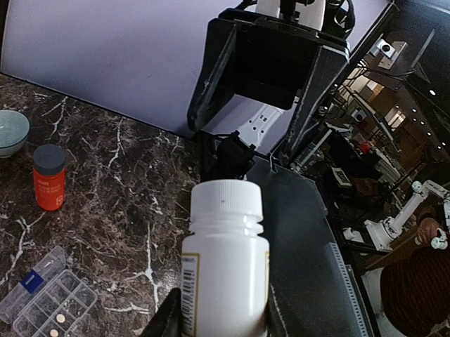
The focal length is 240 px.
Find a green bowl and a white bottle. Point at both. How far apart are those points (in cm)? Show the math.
Green bowl: at (15, 123), depth: about 35.0 cm
White bottle: at (226, 255), depth: about 7.4 cm
Gap in the image plane: about 42.1 cm
Depth gap = 35.0 - 7.4 = 27.6 cm
Straight-line distance = sqrt(gap in the image plane^2 + depth gap^2) = sqrt(42.1^2 + 27.6^2) = 50.3 cm
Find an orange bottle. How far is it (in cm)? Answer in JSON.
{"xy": [49, 157], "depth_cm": 29.0}
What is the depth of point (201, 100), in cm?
13.0
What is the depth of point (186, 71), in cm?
63.4
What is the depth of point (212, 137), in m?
0.78
